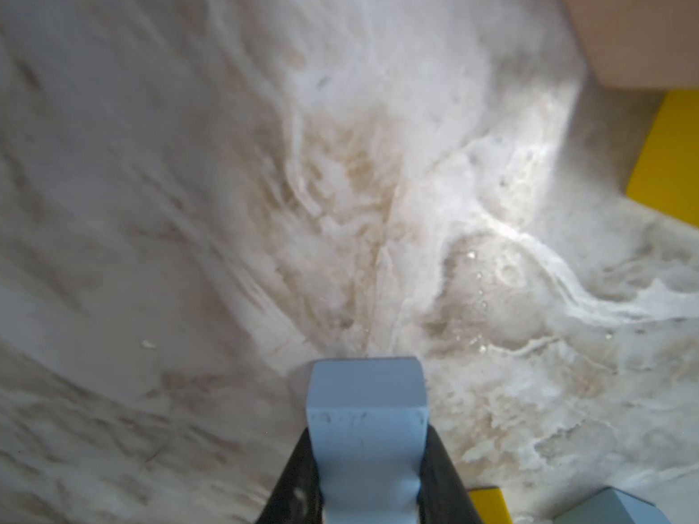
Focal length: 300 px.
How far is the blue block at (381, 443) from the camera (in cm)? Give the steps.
Actual span ~ 2.7 cm
Edges: (312, 445), (425, 443)
Apparent span = sqrt((425 - 312)**2 + (445 - 443)**2) = 113 px
Depth = focal length * actual span / apparent span = 300 * 2.7 / 113 = 7.2 cm
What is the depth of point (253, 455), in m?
0.102
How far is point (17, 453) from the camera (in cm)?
10.0
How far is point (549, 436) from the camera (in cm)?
9.9
